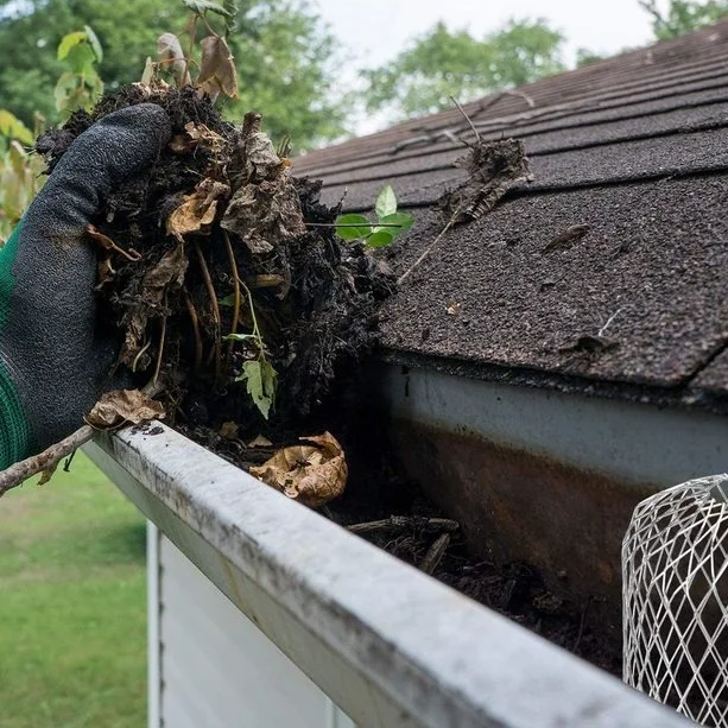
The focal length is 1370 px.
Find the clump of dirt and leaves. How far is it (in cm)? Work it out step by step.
Position in the image: (229, 260)
Edges: (158, 42), (315, 502)
Apparent size = √((315 − 158)² + (502 − 42)²) = 486 px
True size ≈ 25.3 cm
Depth = focal length × true size / apparent size = 1370 × 25.3 / 486 = 71.3 cm
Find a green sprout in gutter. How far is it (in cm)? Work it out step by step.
Position in the image: (377, 227)
Edges: (337, 235), (410, 214)
Apparent size = √((410 − 337)² + (235 − 214)²) = 76 px
True size ≈ 4.5 cm
Depth = focal length × true size / apparent size = 1370 × 4.5 / 76 = 81.1 cm
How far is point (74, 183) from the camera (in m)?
0.69
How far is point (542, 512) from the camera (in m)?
0.61
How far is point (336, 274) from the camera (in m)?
0.72
